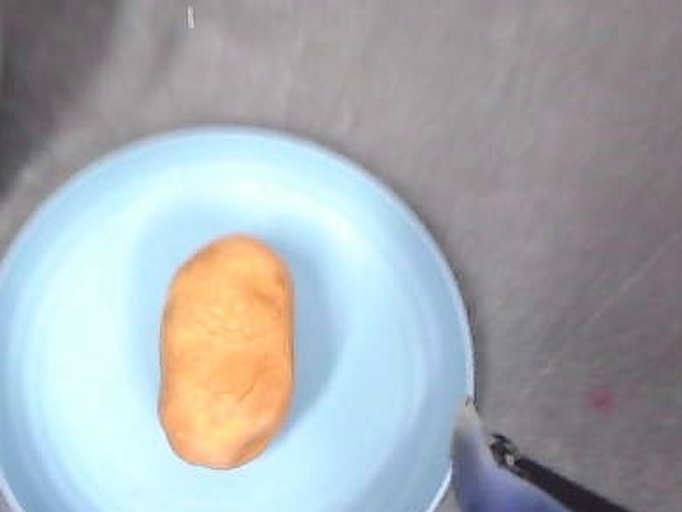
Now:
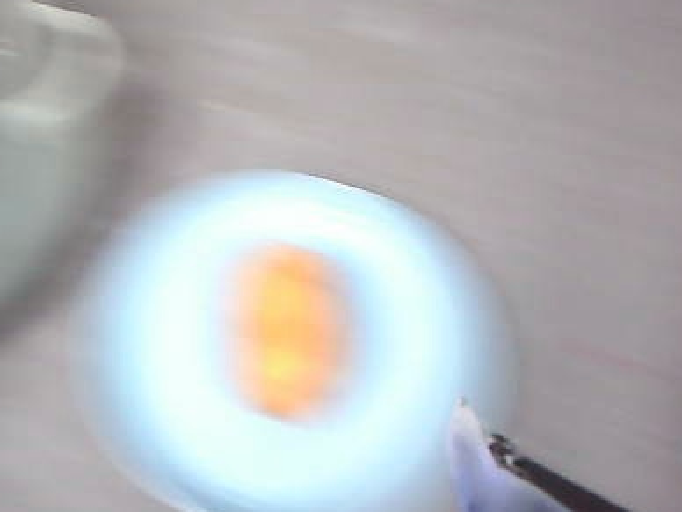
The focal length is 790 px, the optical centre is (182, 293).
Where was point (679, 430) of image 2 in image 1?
out of view
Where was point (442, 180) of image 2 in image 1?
[446, 152]
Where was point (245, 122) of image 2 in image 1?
[202, 43]
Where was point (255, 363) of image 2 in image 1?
[193, 413]
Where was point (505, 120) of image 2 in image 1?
[534, 77]
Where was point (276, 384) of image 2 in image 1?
[218, 442]
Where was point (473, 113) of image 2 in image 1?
[495, 63]
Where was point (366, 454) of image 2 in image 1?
out of view
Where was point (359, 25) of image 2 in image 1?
out of view
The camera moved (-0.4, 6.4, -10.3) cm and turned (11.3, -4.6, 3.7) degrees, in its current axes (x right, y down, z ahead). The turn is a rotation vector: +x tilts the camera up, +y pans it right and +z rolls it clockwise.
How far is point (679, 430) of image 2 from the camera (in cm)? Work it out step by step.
Match in image 1: out of view, so can't triangulate
Estimated depth ≈ 37.5 cm
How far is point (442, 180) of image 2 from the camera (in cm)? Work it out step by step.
Match in image 1: (446, 152)
Lens distortion: small
With the camera's turn undone = (446, 152) rotated by (-11.3, 4.6, -3.7) degrees = (508, 288)
Disparity in y = 288 - 180 = 108 px
Pixels from centre = 288 - 293 = -5 px
Depth = (focal length × move down - pixels from centre × move ahead) / disparity = (790 × 6.4 - (-5) × (-10.3)) / 108 = (5056 - 51.5) / 108 = 5004.5 / 108 = 46.3 cm
